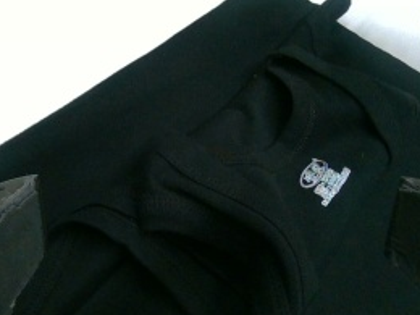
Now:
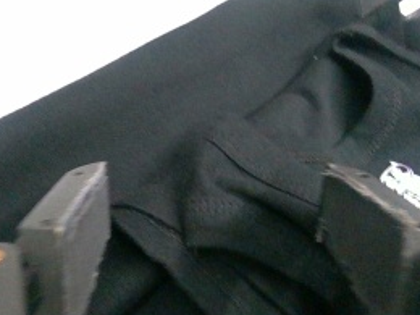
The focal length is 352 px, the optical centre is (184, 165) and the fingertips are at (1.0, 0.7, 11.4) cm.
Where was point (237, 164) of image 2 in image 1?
[178, 169]
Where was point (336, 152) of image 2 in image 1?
[266, 154]
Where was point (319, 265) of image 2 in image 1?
[240, 238]
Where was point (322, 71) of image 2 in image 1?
[257, 88]
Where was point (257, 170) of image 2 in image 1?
[192, 173]
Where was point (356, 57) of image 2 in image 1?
[283, 75]
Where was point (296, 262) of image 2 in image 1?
[222, 238]
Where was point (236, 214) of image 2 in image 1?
[175, 206]
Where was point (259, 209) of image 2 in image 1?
[191, 202]
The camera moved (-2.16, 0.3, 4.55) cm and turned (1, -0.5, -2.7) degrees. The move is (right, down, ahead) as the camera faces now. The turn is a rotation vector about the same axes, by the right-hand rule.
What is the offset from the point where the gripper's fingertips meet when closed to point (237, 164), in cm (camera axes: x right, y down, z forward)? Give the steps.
Same point in image 1: (178, 169)
Lens distortion: small
With the camera's turn undone = (178, 169) rotated by (-1, 0.5, 2.7) degrees = (181, 175)
Shift in x = 181 - 237 = -56 px
Pixels from centre = 181 - 184 = -3 px
Depth = (focal length * move right - pixels from centre * move ahead) / shift = (352 * (-2.16) - (-3) * 4.55) / (-56) = (-760.32 - (-13.65)) / (-56) = -746.67 / (-56) = 13.3 cm
Right of the camera = (x - centre x) * depth / focal length = (237 - 184) * 13.3 / 352 = 2.0 cm
Down from the camera = (y - centre y) * depth / focal length = (164 - 165) * 13.3 / 352 = 0.0 cm
Offset = (right, down, depth) - fingertips = (2.0, 0.0, 13.3) - (1.0, 0.7, 11.4) = (1.0, -0.7, 1.9) cm
Between the fingers? no
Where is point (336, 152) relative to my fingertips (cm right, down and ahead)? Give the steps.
Same point in image 1: (266, 154)
Lens distortion: small
With the camera's turn undone = (266, 154) rotated by (-1, 0.5, 2.7) degrees = (270, 164)
Shift in x = 270 - 336 = -66 px
Pixels from centre = 270 - 184 = 86 px
Depth = (focal length * move right - pixels from centre * move ahead) / shift = (352 * (-2.16) - 86 * 4.55) / (-66) = (-760.32 - 391.3) / (-66) = -1151.62 / (-66) = 17.4 cm
Right of the camera = (x - centre x) * depth / focal length = (336 - 184) * 17.4 / 352 = 7.5 cm
Down from the camera = (y - centre y) * depth / focal length = (152 - 165) * 17.4 / 352 = -0.6 cm
Offset = (right, down, depth) - fingertips = (7.5, -0.6, 17.4) - (1.0, 0.7, 11.4) = (6.5, -1.3, 6.0) cm
Between the fingers? no
